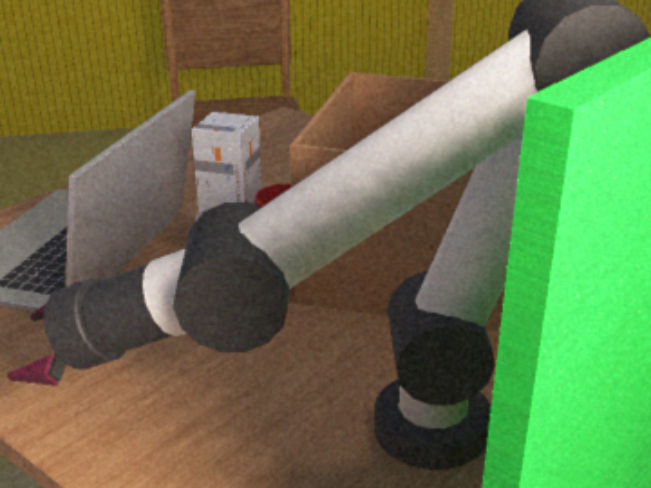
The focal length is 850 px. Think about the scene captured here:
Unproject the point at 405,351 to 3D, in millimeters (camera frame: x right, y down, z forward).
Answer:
(74, 99, 779)

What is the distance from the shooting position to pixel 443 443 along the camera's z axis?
0.82m

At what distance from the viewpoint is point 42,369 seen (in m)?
0.77

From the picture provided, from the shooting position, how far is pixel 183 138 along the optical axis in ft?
4.15

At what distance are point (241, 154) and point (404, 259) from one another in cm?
26.7

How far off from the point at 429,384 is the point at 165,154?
58.9 centimetres

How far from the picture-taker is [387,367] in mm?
992

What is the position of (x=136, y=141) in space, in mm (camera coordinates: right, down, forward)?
(-241, -130, 1110)

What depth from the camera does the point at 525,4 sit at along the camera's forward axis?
0.72 meters

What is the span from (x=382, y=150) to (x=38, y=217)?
31.01 inches

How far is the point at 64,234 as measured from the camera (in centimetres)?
126.6

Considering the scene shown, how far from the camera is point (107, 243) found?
1.12m

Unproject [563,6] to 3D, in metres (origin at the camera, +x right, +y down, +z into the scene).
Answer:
(0.184, -0.184, 0.658)

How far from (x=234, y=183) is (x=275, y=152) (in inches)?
16.49

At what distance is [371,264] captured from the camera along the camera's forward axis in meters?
1.06

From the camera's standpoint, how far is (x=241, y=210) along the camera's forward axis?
75.2cm
